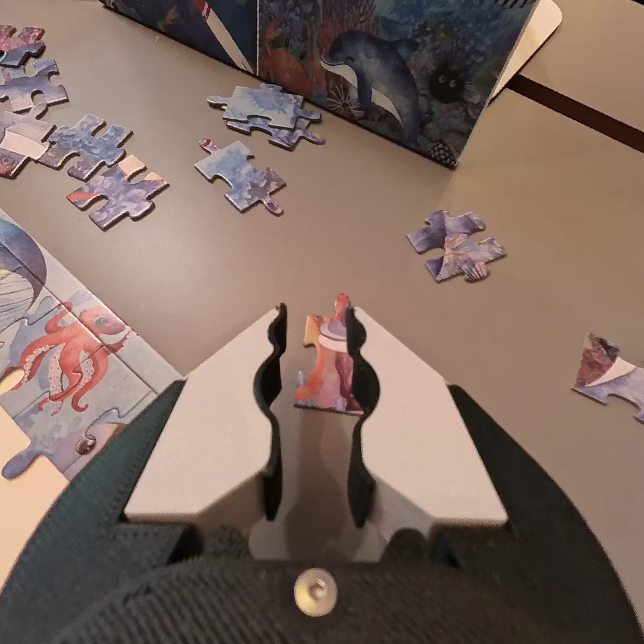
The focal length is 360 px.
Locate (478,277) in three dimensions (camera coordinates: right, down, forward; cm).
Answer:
(8.5, -2.3, 19.9)

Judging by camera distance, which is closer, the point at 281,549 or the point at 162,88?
the point at 281,549

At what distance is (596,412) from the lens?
0.558ft

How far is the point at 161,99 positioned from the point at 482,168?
0.22 meters

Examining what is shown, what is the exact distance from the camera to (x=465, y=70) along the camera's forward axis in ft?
0.65

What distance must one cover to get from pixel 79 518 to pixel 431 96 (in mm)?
247

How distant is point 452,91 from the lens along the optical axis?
0.21m

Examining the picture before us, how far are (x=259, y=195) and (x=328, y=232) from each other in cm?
4.7

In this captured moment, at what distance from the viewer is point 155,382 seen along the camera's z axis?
0.17 metres

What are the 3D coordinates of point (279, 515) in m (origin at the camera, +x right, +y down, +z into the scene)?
(-0.018, 0.081, 0.144)

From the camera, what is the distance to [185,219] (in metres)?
0.21

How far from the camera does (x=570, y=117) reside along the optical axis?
26.3cm

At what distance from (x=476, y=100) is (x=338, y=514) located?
0.22 meters

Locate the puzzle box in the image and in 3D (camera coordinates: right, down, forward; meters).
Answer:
(354, 5), at (0.017, -0.170, 0.207)

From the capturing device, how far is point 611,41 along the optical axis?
305 millimetres

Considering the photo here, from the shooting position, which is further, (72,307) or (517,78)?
(517,78)

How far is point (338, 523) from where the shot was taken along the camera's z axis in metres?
0.14

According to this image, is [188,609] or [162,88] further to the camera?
[162,88]
